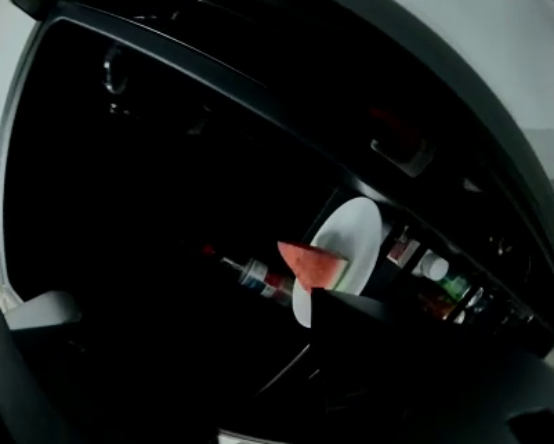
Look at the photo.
Prompt: Seen from the camera, which is farther off, pixel (189, 64) or pixel (125, 89)? Tell me briefly.
Response: Pixel (125, 89) lies farther out.

Prompt: What's the z-distance of pixel (330, 271) from the camera? Tell me briefly.
Response: Around 7.9 in.

Prompt: What's the distance from my viewpoint to pixel (281, 245)? Tell me briefly.
Response: About 8.5 in from the camera.

Prompt: Estimate the distance from the camera to pixel (205, 248). Tell me briefly.
Response: Looks like 16.7 in.

